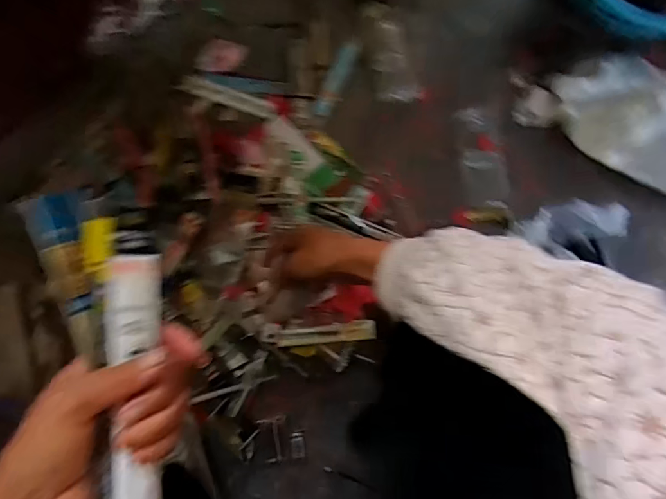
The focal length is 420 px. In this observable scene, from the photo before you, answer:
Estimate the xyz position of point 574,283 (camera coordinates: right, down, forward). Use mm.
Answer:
(137, 20, 241)

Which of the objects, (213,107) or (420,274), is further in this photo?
(213,107)

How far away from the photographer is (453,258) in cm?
27.8

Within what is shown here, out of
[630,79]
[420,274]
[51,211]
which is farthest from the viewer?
[630,79]

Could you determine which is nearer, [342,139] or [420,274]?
[420,274]

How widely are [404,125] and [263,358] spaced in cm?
41.8

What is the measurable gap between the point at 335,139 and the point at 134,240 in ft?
1.548

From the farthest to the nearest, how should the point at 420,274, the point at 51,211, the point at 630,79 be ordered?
the point at 630,79 > the point at 420,274 > the point at 51,211

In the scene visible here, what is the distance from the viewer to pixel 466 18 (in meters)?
0.671

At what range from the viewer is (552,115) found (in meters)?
0.656

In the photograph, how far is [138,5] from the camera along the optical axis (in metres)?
0.684

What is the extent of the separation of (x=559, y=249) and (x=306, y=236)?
15.72 inches

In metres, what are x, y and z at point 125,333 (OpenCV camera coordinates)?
(-0.119, 0.048, 0.242)

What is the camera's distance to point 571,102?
0.645 meters

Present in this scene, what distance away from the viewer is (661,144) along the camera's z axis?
634 mm

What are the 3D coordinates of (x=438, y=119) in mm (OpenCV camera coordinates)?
(161, -199, 646)

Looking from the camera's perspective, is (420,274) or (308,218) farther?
(308,218)

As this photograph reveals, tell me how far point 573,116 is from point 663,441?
2.010 feet

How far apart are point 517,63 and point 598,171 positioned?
0.210m

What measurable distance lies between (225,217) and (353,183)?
0.204m

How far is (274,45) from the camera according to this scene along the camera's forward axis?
68.5 cm

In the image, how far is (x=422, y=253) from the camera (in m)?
0.300

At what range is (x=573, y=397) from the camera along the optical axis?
0.645 ft
